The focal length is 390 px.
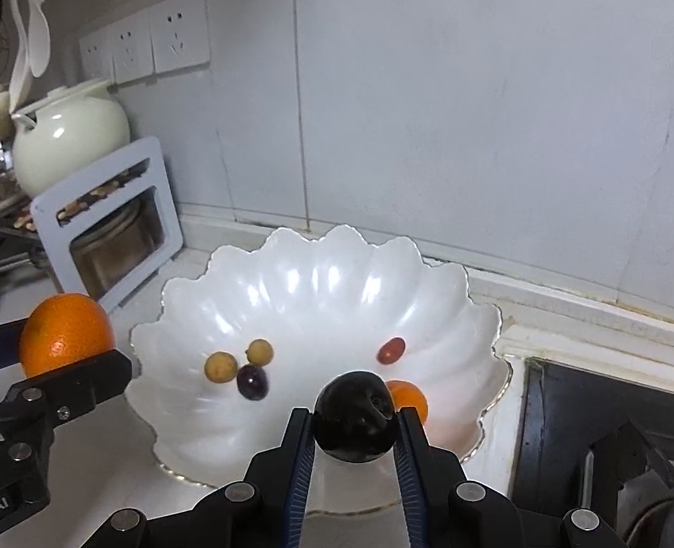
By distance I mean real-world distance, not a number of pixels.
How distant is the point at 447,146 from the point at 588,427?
0.890 ft

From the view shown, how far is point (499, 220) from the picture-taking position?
33.5cm

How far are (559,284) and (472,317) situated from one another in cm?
12.0

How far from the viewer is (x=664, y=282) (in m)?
0.279

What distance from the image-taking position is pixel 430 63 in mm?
284

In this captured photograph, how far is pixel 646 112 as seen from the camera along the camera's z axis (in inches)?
8.57

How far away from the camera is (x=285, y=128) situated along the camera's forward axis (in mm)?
376

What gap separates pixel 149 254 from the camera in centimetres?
45.8

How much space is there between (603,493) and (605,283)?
0.703 ft

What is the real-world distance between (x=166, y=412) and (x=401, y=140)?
0.975 ft

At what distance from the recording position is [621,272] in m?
0.300

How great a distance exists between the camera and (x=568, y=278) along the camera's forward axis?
33.1 cm

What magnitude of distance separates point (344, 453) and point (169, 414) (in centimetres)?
19.0

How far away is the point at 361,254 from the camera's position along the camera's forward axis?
0.379 metres

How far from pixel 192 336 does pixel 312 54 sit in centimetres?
27.7

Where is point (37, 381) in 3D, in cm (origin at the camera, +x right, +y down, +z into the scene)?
(-9.8, 3.1, 9.4)

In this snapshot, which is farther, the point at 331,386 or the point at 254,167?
the point at 254,167

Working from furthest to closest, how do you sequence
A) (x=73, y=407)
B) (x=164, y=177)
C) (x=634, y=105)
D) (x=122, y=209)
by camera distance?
(x=164, y=177), (x=122, y=209), (x=634, y=105), (x=73, y=407)

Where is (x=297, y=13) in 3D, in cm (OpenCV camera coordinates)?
(-3.8, -24.3, 29.9)

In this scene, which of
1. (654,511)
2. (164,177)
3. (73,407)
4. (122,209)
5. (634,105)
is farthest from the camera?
(164,177)

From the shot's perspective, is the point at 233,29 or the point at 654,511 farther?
the point at 233,29

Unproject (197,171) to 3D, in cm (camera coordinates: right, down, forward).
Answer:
(-17.5, -13.2, 45.6)

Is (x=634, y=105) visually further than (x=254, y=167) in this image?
No
